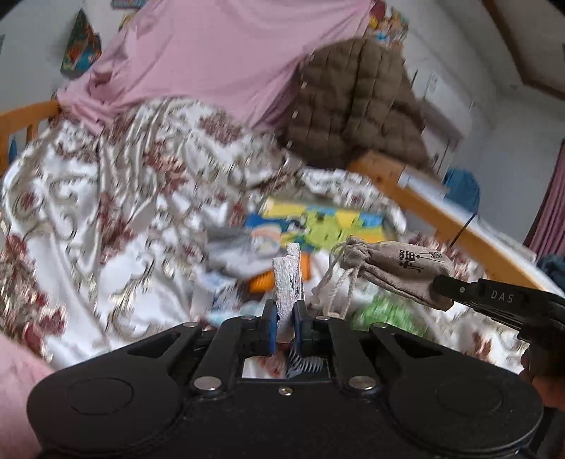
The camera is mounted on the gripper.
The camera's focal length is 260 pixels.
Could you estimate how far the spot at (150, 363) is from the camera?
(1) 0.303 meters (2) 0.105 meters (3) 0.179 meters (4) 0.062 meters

4

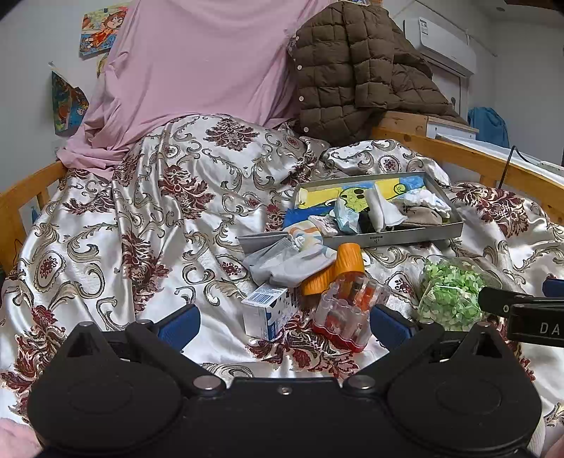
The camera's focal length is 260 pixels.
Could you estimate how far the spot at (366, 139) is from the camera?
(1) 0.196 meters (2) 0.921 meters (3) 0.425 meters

2

